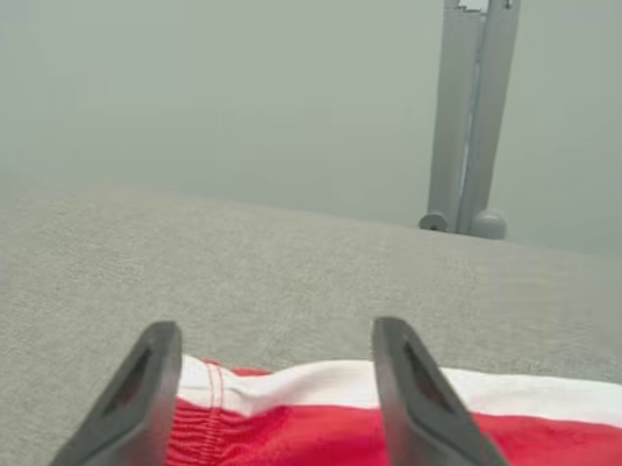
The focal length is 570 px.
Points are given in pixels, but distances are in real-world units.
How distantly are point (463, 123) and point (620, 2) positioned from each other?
18.2 centimetres

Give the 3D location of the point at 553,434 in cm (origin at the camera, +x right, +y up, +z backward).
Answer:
(7.7, -6.4, -18.2)

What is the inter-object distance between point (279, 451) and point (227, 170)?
680mm

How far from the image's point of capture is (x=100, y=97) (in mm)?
850

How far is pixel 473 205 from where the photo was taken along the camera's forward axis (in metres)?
0.73

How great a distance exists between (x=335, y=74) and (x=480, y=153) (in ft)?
0.64

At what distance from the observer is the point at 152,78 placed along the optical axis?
800 mm

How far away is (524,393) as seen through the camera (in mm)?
195

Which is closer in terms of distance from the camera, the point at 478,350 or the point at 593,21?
the point at 478,350

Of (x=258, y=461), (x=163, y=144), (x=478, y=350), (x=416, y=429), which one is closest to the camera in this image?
(x=416, y=429)

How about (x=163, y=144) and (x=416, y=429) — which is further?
(x=163, y=144)

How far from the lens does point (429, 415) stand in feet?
0.27

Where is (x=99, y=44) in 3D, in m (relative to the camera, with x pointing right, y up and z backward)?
(-0.301, 0.267, -0.809)

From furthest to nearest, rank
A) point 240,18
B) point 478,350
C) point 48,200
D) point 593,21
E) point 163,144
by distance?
point 163,144, point 240,18, point 593,21, point 48,200, point 478,350

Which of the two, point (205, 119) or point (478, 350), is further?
point (205, 119)

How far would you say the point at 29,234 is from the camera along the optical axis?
404 millimetres

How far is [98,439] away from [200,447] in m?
0.10

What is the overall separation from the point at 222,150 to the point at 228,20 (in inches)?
6.73

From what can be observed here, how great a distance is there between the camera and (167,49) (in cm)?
77.2

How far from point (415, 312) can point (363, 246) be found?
0.282ft

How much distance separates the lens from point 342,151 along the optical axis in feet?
2.45

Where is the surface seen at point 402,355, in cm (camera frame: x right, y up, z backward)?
(1.5, -2.1, -9.7)

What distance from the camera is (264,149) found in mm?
785
